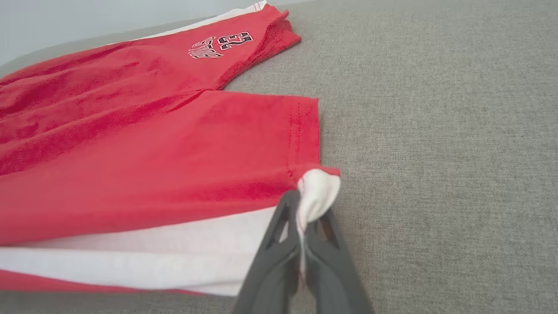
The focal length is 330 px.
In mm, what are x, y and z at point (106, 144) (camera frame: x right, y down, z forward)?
(-114, -8, 231)

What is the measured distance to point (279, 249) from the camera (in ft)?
0.25

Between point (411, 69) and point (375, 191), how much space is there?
0.340 feet

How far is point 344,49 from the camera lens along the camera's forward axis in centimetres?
26.1

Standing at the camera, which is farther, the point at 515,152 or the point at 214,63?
the point at 214,63

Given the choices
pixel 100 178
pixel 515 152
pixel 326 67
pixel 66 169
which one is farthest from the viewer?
pixel 326 67

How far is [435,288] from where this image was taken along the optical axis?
0.13 meters

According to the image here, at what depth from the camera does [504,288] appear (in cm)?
12.0

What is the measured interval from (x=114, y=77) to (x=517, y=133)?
0.30 meters

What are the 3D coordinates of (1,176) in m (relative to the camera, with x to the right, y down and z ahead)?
(-0.190, 0.013, 0.239)

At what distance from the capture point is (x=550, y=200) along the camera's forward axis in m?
0.14

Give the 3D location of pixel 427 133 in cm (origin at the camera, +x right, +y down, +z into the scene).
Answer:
(8.4, -1.3, 17.8)

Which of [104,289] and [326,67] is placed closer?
[104,289]

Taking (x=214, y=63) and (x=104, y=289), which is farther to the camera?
(x=214, y=63)

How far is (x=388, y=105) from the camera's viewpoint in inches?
7.92

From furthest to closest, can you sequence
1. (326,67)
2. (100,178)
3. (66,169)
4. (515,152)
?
(326,67) → (66,169) → (100,178) → (515,152)

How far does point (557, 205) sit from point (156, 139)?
21.7 centimetres

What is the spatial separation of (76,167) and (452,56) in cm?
25.8

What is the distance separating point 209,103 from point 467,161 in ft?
0.52

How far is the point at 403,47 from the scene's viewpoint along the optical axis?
241 millimetres

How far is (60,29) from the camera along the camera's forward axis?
2.448ft

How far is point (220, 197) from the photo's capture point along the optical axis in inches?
6.52

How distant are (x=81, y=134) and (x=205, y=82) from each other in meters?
0.09
